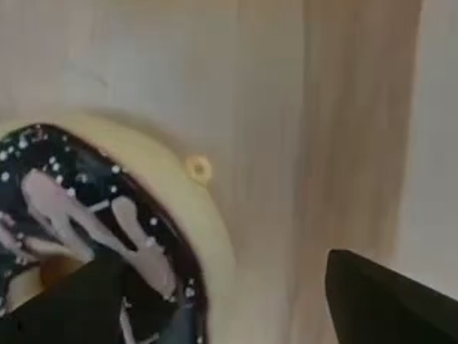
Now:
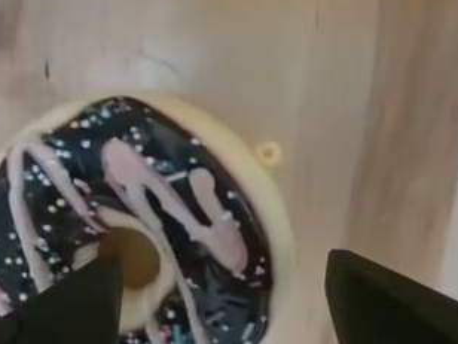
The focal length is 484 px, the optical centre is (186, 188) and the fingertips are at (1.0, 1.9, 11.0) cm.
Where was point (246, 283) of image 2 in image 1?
[177, 306]
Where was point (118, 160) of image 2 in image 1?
[39, 192]
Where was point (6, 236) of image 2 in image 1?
out of view
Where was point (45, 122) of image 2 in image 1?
out of view
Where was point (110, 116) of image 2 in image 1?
[28, 147]
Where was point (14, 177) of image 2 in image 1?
out of view
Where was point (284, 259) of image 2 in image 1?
[221, 276]
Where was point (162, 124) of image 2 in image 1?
[83, 152]
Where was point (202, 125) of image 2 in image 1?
[125, 149]
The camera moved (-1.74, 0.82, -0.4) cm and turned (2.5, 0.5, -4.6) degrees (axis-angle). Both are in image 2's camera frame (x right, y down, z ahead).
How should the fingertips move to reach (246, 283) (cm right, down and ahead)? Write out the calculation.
Same point in image 1: (177, 306)
Lens distortion: small
With the camera's turn undone = (177, 306) rotated by (-2.5, -0.5, 4.6) degrees = (162, 327)
Disparity in x = 162 - 246 = -84 px
Pixels from centre = 162 - 186 = -24 px
Depth = (focal length · move right - pixels from centre · move ahead) / disparity = (484 · (-1.74) - (-24) · (-0.4)) / (-84) = (-842.16 - 9.6) / (-84) = -851.76 / (-84) = 10.1 cm
Right of the camera = (x - centre x) · depth / focal length = (246 - 186) · 10.1 / 484 = 1.3 cm
Down from the camera = (y - centre y) · depth / focal length = (283 - 188) · 10.1 / 484 = 2.0 cm
Offset = (right, down, depth) - fingertips = (1.3, 2.0, 10.1) - (1.0, 1.9, 11.0) = (0.3, 0.1, -0.9) cm
Between the fingers? yes
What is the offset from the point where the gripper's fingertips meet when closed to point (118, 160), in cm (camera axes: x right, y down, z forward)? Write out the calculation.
Same point in image 1: (39, 192)
Lens distortion: small
With the camera's turn undone = (39, 192) rotated by (-2.5, -0.5, 4.6) degrees = (34, 201)
Disparity in x = 34 - 118 = -84 px
Pixels from centre = 34 - 186 = -152 px
Depth = (focal length · move right - pixels from centre · move ahead) / disparity = (484 · (-1.74) - (-152) · (-0.4)) / (-84) = (-842.16 - 60.8) / (-84) = -902.96 / (-84) = 10.7 cm
Right of the camera = (x - centre x) · depth / focal length = (118 - 186) · 10.7 / 484 = -1.5 cm
Down from the camera = (y - centre y) · depth / focal length = (160 - 188) · 10.7 / 484 = -0.6 cm
Offset = (right, down, depth) - fingertips = (-1.5, -0.6, 10.7) - (1.0, 1.9, 11.0) = (-2.5, -2.5, -0.3) cm
Between the fingers? no
